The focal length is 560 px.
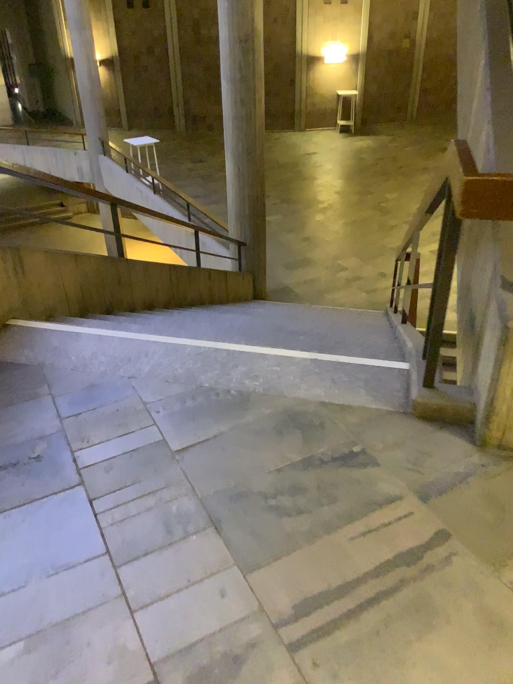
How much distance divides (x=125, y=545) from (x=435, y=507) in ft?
3.06

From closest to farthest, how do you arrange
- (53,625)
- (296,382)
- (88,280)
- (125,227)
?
(53,625), (296,382), (88,280), (125,227)

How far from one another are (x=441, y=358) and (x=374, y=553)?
1.01 m

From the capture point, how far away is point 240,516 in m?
1.72

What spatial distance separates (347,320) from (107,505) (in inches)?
95.4

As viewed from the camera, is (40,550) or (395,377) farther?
(395,377)

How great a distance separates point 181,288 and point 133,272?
0.65 metres

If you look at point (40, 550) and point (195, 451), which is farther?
point (195, 451)

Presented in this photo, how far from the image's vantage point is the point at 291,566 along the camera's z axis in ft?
5.12

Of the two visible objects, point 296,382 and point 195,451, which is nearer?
point 195,451

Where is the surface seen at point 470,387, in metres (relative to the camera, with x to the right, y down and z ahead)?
(0.83, 0.20, 2.17)

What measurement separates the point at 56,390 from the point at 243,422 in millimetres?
786

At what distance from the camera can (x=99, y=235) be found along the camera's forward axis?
366 centimetres

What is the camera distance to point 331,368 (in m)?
2.36

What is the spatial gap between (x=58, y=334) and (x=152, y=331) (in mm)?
446

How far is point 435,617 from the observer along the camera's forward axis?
143cm

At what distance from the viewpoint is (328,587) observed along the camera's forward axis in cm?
150

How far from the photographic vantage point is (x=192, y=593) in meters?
1.50

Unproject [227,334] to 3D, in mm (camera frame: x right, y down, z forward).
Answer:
(-150, -3, 3000)

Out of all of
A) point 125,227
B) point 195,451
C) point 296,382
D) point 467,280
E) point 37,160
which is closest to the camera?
point 195,451

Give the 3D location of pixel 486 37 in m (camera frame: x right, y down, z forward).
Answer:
(1.11, -1.43, 2.72)

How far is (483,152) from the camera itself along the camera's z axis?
2428 mm

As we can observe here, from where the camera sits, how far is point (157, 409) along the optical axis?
216 cm
